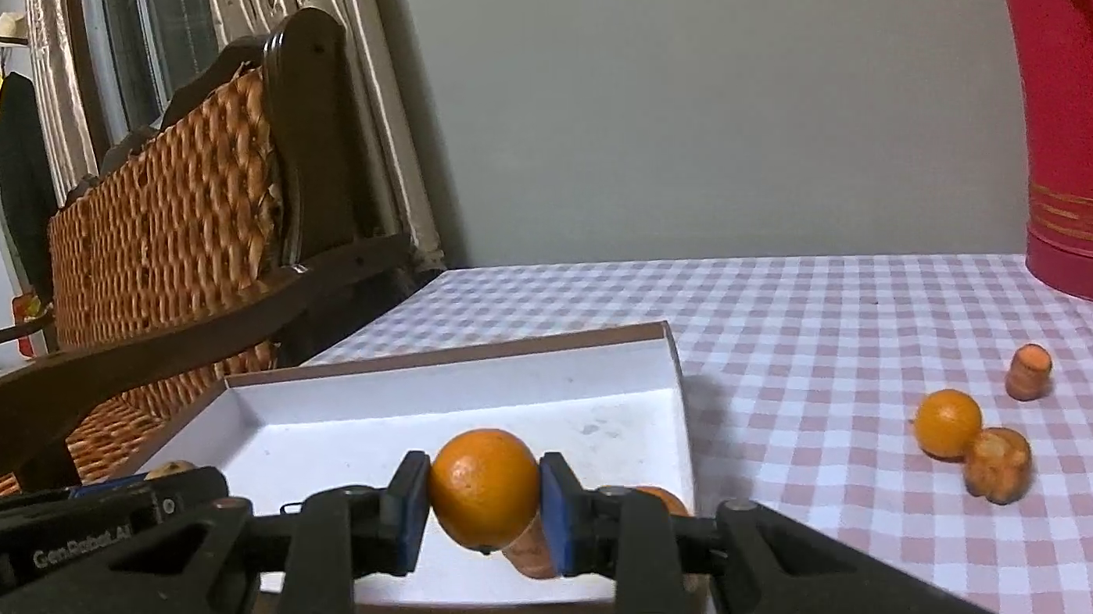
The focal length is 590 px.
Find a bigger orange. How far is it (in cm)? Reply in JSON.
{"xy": [483, 480], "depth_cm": 12.8}
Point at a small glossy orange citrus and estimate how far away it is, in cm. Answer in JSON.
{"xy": [948, 416], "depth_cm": 20.0}
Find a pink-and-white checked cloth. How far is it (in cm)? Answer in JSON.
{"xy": [809, 363], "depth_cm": 32.8}
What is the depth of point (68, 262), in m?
1.439
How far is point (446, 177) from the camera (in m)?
0.781
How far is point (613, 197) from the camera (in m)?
0.647
